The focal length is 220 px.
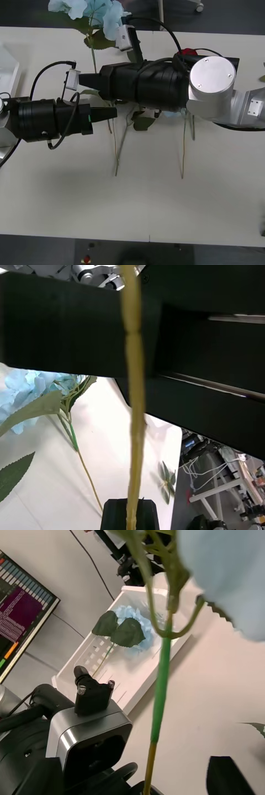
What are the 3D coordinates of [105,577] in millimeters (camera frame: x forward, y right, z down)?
(2005, -251, -796)

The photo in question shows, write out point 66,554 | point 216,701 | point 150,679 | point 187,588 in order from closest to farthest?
1. point 216,701
2. point 150,679
3. point 187,588
4. point 66,554

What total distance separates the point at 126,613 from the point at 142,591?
0.077m

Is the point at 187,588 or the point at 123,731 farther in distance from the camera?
the point at 187,588

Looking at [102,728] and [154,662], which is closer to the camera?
[102,728]

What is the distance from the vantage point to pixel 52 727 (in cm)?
11.2

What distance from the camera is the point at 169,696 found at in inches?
18.02

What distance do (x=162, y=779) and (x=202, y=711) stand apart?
13.3 centimetres

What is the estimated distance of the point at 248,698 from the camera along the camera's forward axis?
33.9 cm

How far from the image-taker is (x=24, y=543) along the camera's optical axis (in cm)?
166.0

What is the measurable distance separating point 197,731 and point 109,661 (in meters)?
0.402

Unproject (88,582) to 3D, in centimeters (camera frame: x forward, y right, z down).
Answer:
(197.8, -41.1, -73.9)

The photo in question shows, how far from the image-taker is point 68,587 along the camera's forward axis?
6.357 feet

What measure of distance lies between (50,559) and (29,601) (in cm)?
40.2

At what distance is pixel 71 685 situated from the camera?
67.1 cm

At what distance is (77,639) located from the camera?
2.162 m

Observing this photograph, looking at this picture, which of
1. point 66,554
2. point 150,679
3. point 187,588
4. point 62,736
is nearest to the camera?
point 62,736

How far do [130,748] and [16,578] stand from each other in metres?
1.789

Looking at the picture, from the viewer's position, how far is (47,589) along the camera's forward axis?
185.6cm

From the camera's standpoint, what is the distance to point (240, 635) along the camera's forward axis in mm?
411

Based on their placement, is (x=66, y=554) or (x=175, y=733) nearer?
(x=175, y=733)

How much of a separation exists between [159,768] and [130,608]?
0.404 metres

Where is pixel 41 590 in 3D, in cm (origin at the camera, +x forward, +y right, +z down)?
(183.6, -78.8, -62.3)
